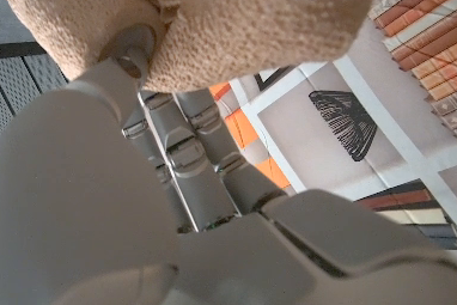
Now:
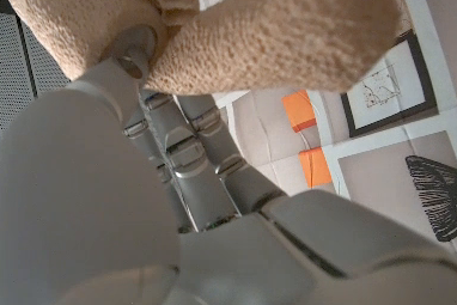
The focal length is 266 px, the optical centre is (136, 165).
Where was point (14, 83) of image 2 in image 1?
out of view
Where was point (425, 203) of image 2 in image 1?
[335, 131]
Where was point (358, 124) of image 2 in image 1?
[264, 78]
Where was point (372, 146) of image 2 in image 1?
[280, 93]
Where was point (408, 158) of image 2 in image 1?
[311, 95]
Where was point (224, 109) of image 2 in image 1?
hidden
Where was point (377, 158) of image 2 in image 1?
[287, 103]
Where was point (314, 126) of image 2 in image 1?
[229, 90]
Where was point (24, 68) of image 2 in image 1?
out of view
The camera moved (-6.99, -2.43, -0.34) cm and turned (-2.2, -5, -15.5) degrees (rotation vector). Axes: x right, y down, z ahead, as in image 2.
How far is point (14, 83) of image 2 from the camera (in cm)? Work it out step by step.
In image 1: out of view, so can't triangulate
Depth ~ 120.9 cm
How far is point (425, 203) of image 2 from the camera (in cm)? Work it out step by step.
In image 1: (335, 131)
Lens distortion: small
With the camera's turn undone = (335, 131) rotated by (2.2, 5, 15.5) degrees = (378, 180)
Disparity in x = 378 - 425 = -47 px
Pixels from centre = 378 - 136 = 242 px
Depth = (focal length * move right - pixels from centre * move ahead) / disparity = (266 * (-6.99) - 242 * (-0.34)) / (-47) = (-1859.34 - (-82.28)) / (-47) = -1777.06 / (-47) = 37.8 cm
